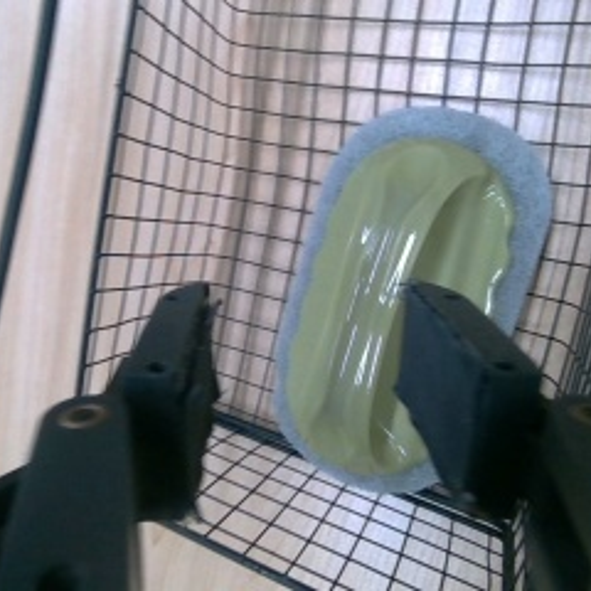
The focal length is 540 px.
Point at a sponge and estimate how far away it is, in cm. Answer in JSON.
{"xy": [432, 210], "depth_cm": 16.3}
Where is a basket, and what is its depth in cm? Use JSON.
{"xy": [259, 80], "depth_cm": 22.9}
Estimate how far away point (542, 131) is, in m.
0.184
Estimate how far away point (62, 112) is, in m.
0.280
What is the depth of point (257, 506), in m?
0.247
